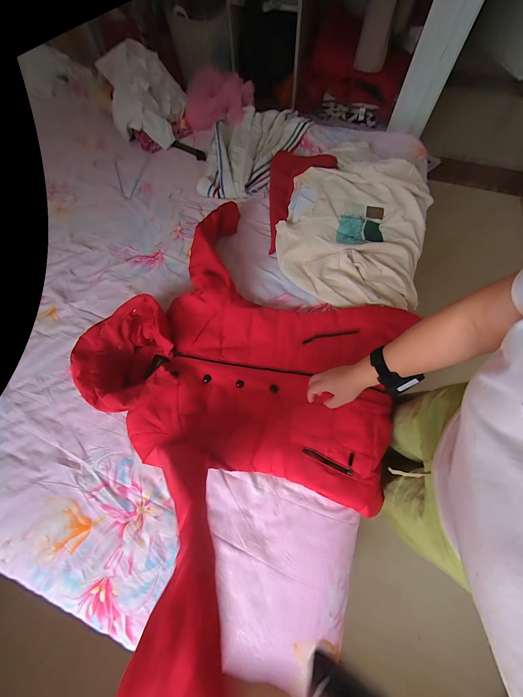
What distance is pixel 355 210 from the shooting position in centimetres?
85.4

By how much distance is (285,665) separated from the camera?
471 mm

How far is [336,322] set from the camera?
71.1cm

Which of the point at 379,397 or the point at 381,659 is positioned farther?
the point at 381,659

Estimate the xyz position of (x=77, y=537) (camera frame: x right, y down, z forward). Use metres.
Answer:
(-0.396, 0.408, 0.547)

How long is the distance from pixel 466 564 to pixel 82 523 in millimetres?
693

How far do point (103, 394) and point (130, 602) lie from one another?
41.7 centimetres

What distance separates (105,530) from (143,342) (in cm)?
44.5

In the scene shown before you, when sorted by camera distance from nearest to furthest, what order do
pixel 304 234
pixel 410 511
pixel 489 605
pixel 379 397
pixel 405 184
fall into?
pixel 489 605 < pixel 410 511 < pixel 379 397 < pixel 304 234 < pixel 405 184

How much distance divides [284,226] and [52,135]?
2.947ft

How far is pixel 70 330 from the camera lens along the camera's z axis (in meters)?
0.75

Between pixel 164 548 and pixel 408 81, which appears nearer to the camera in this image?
pixel 164 548

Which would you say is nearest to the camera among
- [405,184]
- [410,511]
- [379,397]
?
[410,511]

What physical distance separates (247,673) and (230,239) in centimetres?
103.6

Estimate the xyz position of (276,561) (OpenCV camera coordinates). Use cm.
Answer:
(3.1, 44.0, 52.2)

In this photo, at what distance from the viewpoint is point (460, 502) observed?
0.811 feet

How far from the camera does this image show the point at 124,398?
0.57 meters

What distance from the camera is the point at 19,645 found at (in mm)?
1011

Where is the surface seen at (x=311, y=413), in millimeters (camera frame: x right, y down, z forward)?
(120, 158, 615)

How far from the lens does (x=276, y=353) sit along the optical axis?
70.5 cm

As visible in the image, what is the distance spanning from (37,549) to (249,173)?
4.015 feet

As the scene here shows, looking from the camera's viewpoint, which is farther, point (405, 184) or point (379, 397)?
point (405, 184)

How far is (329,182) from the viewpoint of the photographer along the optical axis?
34.20 inches
